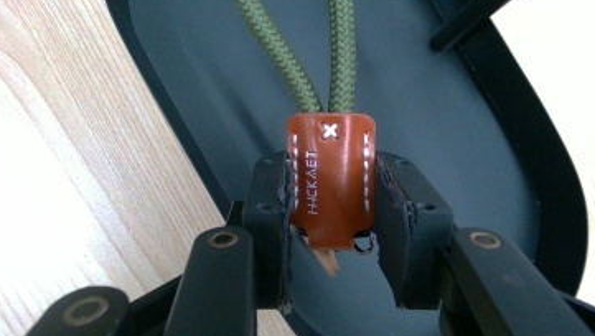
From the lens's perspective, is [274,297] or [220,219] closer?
[274,297]

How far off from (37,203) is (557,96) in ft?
0.930

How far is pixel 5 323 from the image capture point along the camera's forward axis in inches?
7.09

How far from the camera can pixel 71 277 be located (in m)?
0.182

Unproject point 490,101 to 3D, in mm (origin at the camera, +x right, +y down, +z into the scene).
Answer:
(104, -36, 190)

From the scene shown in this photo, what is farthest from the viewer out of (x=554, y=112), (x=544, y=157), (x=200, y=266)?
(x=554, y=112)

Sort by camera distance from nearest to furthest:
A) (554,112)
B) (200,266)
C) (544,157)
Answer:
(200,266) < (544,157) < (554,112)

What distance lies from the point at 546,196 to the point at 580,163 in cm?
3.6

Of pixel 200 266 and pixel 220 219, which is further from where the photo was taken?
pixel 220 219

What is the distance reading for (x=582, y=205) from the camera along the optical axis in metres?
0.162

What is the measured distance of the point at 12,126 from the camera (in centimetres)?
18.3

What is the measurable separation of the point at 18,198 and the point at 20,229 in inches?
0.62

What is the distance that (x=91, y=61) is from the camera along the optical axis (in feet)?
0.609

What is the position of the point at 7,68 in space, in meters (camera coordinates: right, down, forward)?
(-0.150, -0.052, 0.184)

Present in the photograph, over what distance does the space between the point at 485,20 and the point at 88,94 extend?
0.197 meters

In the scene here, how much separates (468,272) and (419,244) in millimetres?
13

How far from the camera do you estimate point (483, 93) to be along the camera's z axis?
19.0 centimetres

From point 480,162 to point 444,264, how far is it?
139 mm

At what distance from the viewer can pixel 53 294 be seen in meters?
0.181

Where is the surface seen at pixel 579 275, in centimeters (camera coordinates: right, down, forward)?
(13.4, 5.1, 16.9)

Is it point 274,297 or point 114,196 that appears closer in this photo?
point 274,297

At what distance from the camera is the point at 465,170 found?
7.49 inches

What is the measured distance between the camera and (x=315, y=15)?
19.1 cm
